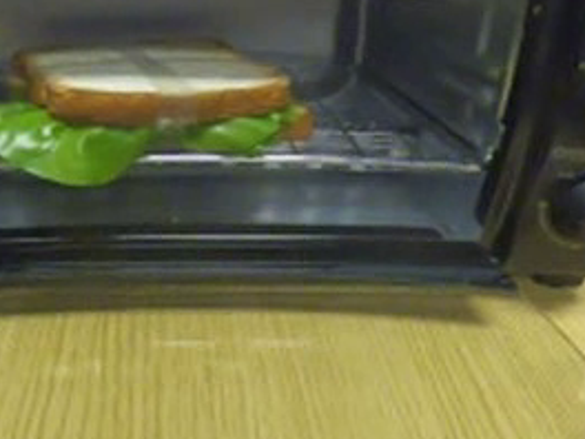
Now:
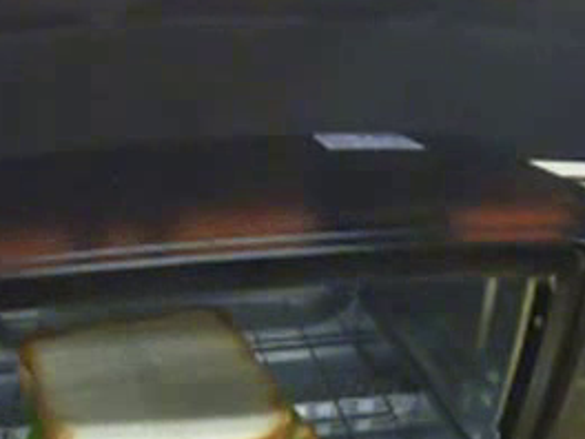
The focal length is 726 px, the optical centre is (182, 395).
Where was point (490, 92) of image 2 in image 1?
out of view
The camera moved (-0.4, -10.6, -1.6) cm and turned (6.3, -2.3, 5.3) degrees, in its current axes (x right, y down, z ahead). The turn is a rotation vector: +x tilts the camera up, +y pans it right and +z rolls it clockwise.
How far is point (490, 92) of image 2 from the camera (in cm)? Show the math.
Match in image 1: out of view, so can't triangulate
Depth by eye ≈ 59.7 cm
